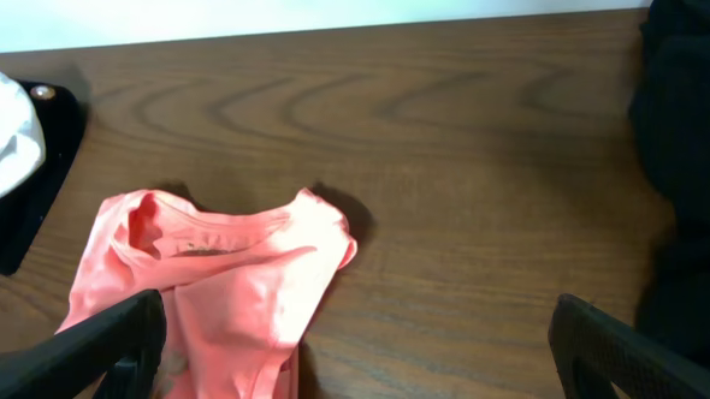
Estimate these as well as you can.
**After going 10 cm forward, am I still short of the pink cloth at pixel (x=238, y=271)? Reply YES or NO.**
YES

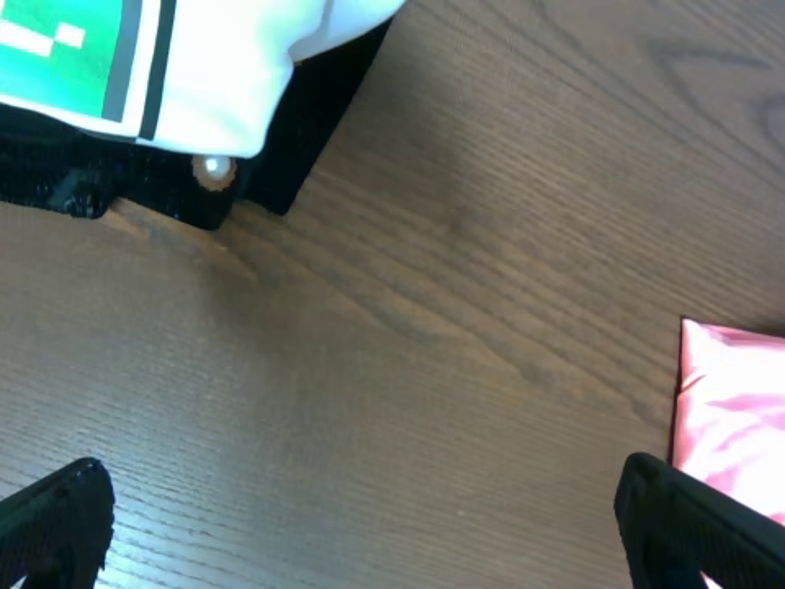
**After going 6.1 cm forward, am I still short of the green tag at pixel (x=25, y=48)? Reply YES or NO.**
YES

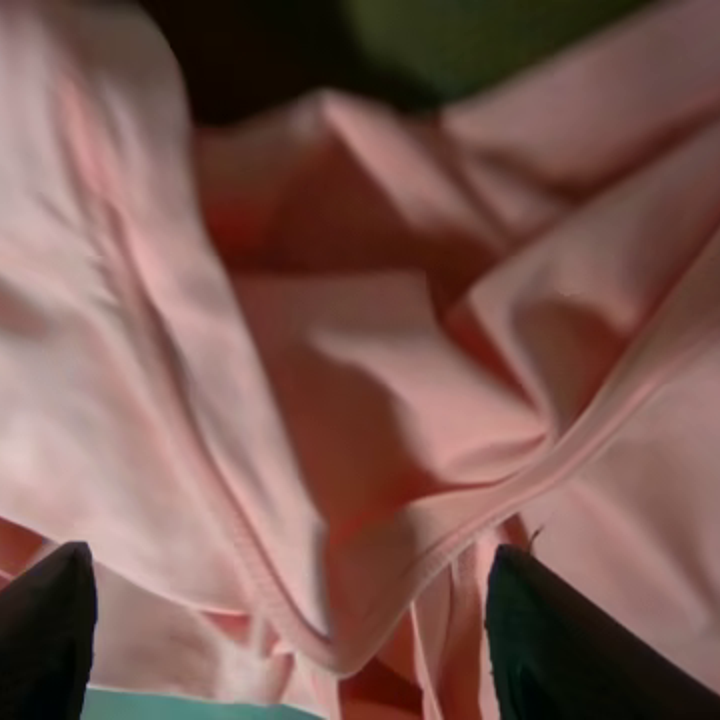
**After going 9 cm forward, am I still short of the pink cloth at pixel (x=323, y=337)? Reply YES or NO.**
NO

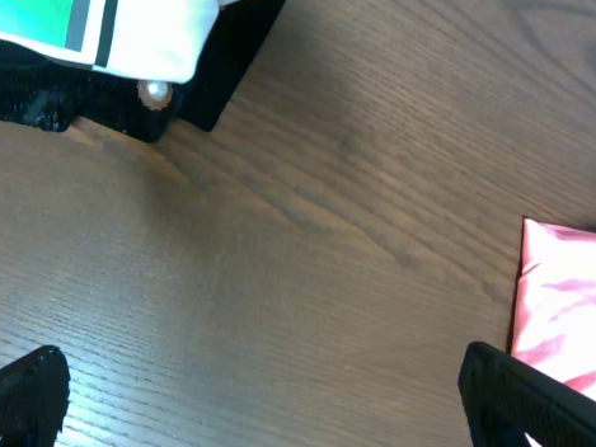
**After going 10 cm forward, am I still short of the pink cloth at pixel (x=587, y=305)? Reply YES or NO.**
YES

